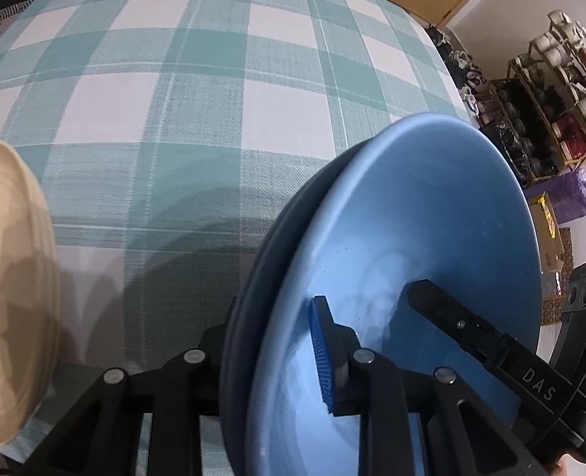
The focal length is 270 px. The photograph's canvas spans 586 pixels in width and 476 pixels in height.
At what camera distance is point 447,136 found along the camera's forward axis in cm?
9.6

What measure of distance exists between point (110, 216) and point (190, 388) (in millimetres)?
130

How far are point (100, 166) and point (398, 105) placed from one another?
0.294 metres

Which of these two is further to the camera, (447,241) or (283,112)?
(283,112)

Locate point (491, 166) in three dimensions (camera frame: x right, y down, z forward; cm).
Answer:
(10.1, -3.5, 10.8)

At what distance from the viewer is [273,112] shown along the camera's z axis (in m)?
0.202

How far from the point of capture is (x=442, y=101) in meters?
0.310

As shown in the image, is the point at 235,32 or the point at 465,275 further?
the point at 235,32

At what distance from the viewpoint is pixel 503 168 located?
0.350 ft

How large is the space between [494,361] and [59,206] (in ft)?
0.927

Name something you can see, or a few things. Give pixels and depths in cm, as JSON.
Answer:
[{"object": "checked tablecloth", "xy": [211, 85], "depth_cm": 18.9}]

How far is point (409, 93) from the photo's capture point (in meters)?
0.282

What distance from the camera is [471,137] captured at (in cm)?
9.8

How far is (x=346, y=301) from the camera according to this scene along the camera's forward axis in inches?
5.71

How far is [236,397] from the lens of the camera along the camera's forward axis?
6.0 cm

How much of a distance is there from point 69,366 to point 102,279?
0.208 feet

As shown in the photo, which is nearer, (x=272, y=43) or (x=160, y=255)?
(x=160, y=255)

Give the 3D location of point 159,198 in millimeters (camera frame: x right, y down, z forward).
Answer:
(-84, -25, 158)
